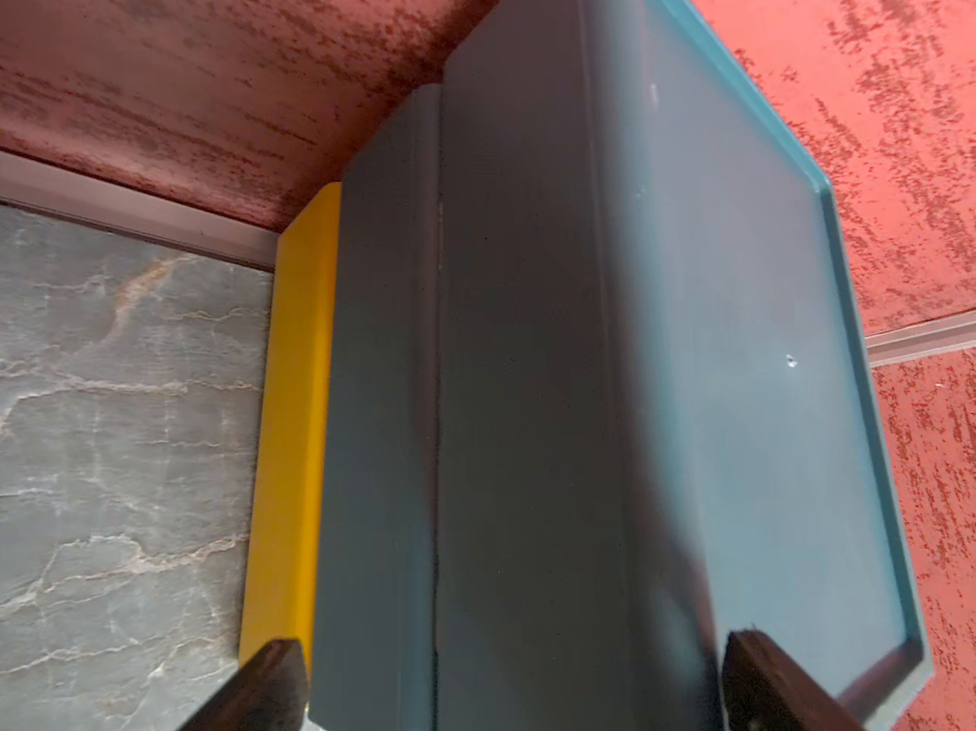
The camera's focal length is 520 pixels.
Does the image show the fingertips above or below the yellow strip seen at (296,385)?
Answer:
below
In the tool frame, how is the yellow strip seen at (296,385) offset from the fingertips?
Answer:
left by 3.7 inches / down by 0.9 inches / forward by 5.3 inches
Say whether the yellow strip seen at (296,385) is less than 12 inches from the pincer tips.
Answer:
yes
